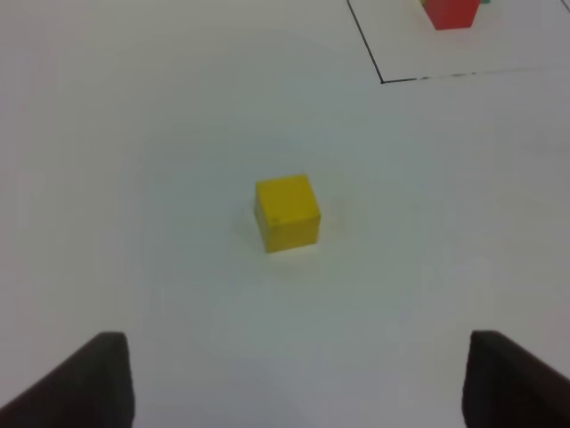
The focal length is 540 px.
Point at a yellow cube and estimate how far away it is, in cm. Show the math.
Location: (288, 214)
Edges: (280, 178), (294, 246)
Span in the image = √((294 − 280)² + (246 − 178)²) = 69 px
Physical span ≈ 5.2 cm
Depth = focal length × physical span ÷ span in the image = 540 × 5.2 ÷ 69 = 40.7 cm
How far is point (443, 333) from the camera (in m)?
0.380
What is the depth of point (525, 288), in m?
0.403
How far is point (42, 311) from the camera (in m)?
0.377
